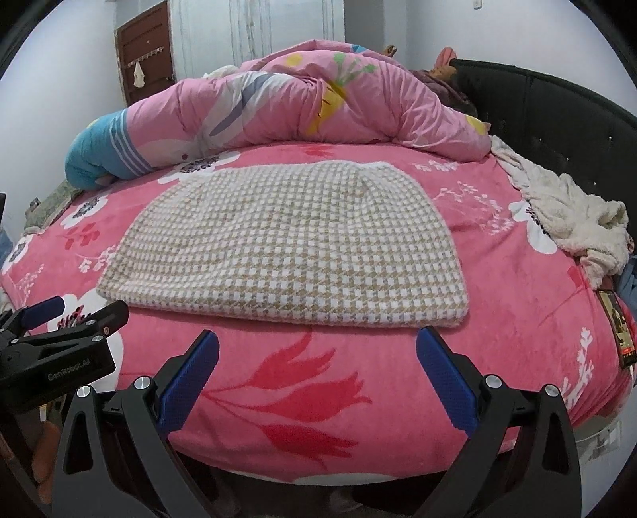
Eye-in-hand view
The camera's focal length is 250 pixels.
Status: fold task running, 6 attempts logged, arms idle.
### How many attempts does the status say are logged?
6 attempts

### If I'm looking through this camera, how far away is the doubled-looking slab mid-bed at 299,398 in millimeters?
The depth is 183 millimetres.

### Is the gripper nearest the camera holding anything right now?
No, its jaws are open with nothing between them.

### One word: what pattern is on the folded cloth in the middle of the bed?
Checked

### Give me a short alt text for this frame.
Two black grippers with blue pads reach toward a folded cloth on a messy pink bed.

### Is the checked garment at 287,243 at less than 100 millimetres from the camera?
No.

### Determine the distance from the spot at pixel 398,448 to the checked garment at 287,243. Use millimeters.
approx 226 millimetres

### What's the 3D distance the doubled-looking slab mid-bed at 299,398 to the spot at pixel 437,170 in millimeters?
Looks like 550 millimetres.

